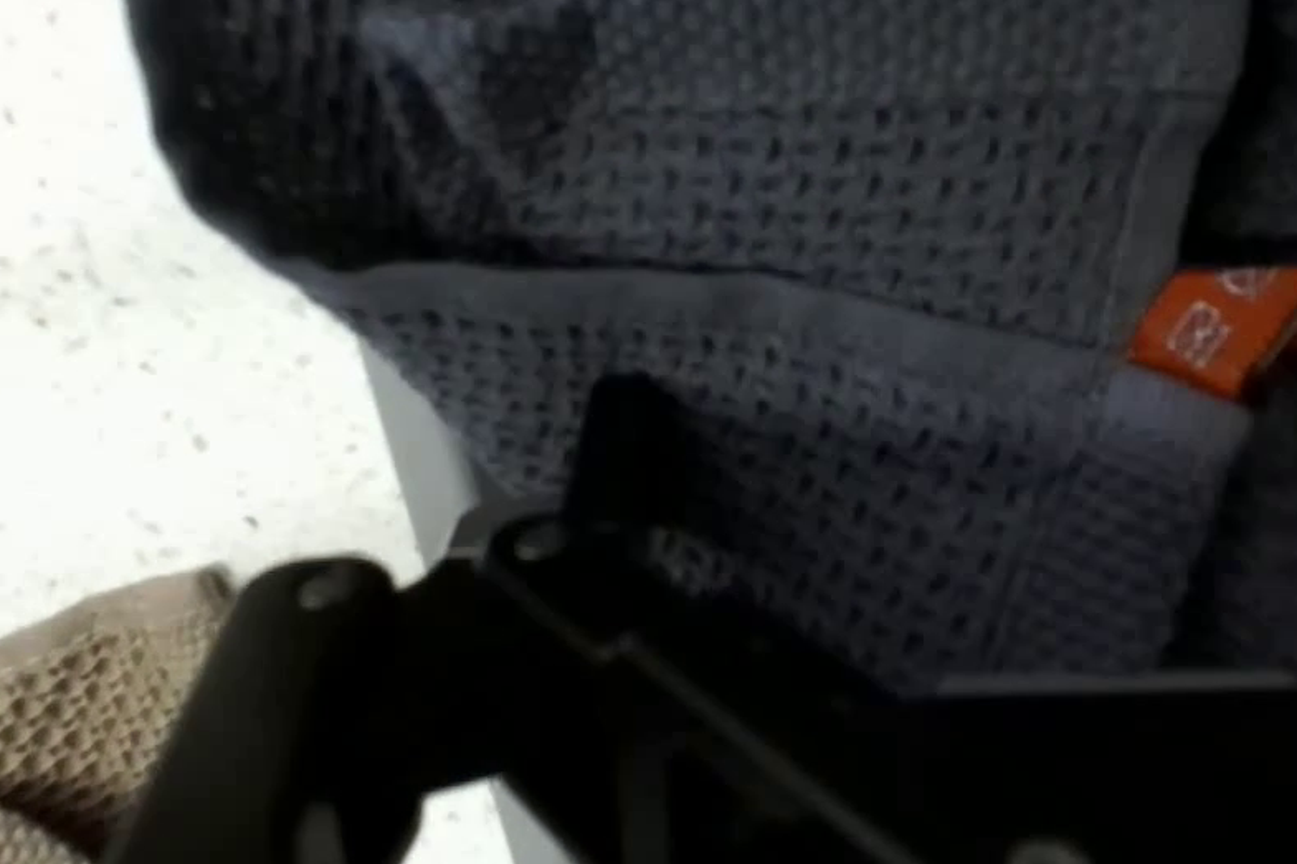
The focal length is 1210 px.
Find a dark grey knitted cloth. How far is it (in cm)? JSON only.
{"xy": [712, 42], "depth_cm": 13.0}
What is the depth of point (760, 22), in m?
0.129
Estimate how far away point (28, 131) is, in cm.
18.6
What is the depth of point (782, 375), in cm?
14.4
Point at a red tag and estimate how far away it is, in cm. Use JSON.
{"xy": [1235, 314], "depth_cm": 13.1}
